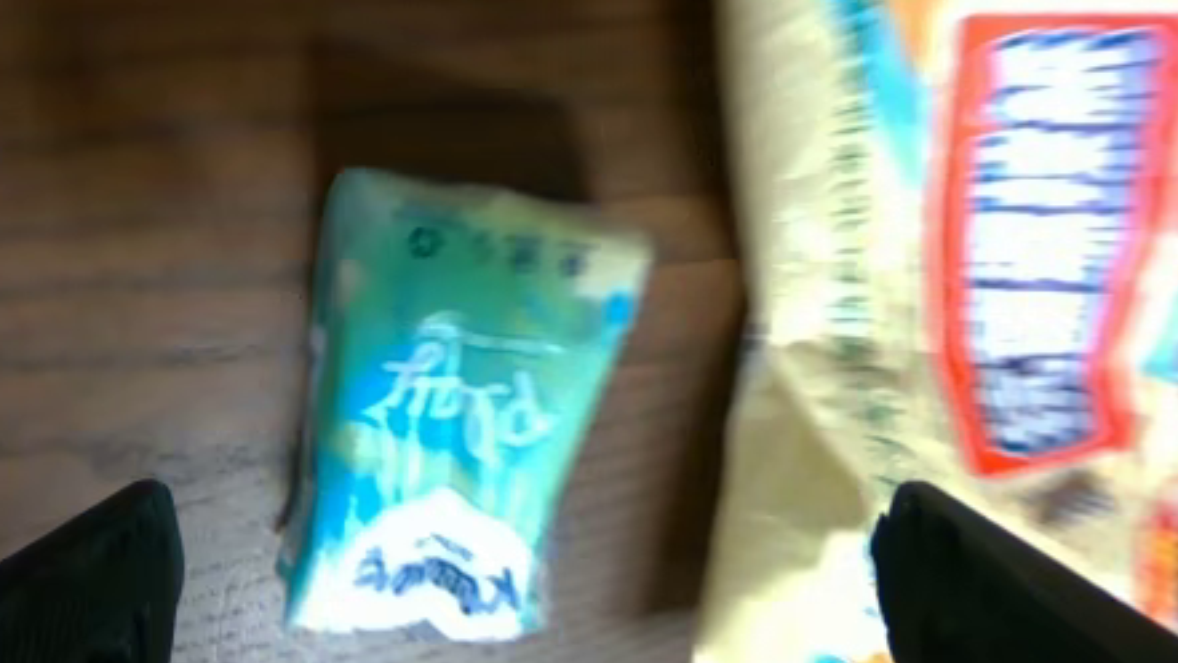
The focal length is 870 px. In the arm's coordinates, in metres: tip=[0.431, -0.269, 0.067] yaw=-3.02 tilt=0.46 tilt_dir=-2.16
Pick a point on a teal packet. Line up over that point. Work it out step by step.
Teal packet: at (476, 279)
Going straight down, the gripper lands at: (443, 432)
Offset right in the image ≈ 0.006 m
Offset up in the image ≈ 0.022 m
Image right, in the arm's axes = (cos(yaw), sin(yaw)) = (cos(-3.02), sin(-3.02)) = (-0.993, -0.121)
Image up, in the arm's axes = (-sin(yaw), cos(yaw)) = (0.121, -0.993)
Move = offset right × image right + offset up × image up = 0.006 × (-0.993, -0.121) + 0.022 × (0.121, -0.993) = (-0.003, -0.023) m
Goal = tip + move = (0.431, -0.269) + (-0.003, -0.023) = (0.428, -0.292) m
Distance to move = √((-0.003)² + (-0.023)²) = 0.023 m
Lined up already (within 0.02 m)? 0.023 ≥ 0.02, so no
